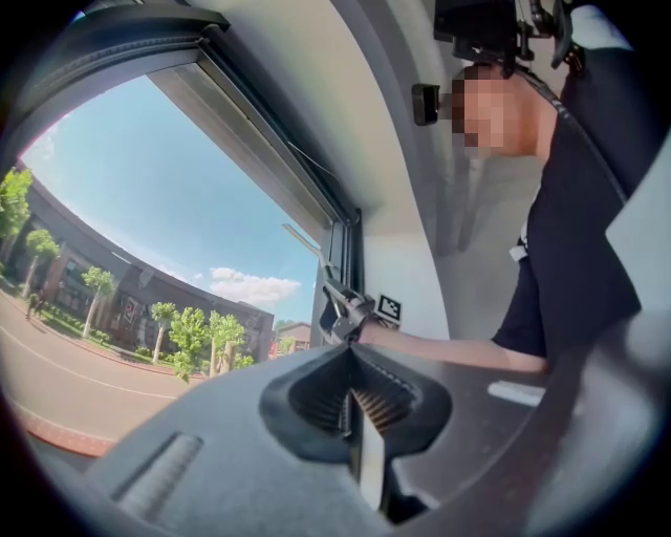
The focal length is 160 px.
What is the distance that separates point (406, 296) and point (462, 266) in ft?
4.006

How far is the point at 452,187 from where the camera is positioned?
2.514 ft

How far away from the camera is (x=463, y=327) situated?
3.436 ft

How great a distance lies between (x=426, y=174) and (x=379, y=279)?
0.675m

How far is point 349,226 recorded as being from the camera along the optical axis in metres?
0.649

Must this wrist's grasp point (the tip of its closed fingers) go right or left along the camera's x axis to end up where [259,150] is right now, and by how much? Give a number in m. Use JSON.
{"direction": "left", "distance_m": 0.275}

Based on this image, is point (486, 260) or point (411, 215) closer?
point (411, 215)

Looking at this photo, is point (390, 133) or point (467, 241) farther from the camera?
point (467, 241)

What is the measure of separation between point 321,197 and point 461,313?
4.523 ft

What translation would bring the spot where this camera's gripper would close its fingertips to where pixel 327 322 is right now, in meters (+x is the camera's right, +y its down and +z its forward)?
(-0.036, 0.073, 0.245)

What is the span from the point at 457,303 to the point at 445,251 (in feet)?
1.634

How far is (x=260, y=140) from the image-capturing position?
1.285 ft

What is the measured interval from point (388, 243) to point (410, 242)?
0.084 meters

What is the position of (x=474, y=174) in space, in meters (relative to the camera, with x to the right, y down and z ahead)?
(0.774, -0.539, 0.664)

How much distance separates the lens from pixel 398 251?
0.553 meters

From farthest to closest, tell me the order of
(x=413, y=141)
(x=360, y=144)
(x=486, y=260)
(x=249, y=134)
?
(x=486, y=260), (x=413, y=141), (x=360, y=144), (x=249, y=134)

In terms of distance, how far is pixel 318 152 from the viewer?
1.560 feet

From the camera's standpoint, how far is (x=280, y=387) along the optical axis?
0.054 m

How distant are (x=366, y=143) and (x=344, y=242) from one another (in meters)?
0.377

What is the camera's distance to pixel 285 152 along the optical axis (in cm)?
37.9

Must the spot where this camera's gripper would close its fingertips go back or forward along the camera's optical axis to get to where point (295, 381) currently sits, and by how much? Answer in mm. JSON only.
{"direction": "back", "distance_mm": 51}

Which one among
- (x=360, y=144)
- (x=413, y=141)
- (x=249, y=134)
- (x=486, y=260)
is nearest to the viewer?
(x=249, y=134)

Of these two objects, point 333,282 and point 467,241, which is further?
point 467,241

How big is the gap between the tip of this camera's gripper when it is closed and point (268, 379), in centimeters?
6.4

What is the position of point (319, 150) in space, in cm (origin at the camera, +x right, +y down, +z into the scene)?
(-7.4, -42.5, 49.2)

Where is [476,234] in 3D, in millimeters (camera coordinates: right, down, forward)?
(1331, -329, 1241)

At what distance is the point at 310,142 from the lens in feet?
1.524
